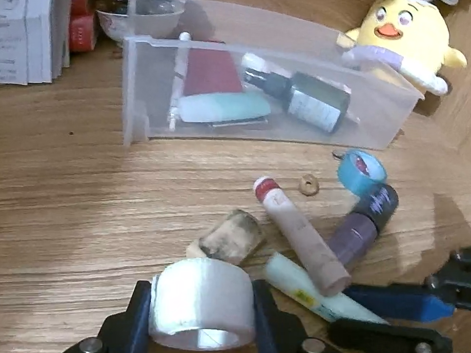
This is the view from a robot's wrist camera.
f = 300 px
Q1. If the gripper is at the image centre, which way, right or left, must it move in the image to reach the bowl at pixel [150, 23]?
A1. left

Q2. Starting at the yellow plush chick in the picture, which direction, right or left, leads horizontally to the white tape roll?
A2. left

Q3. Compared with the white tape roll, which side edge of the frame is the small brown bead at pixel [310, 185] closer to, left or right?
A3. right

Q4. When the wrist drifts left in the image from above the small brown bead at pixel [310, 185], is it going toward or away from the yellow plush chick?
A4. away from

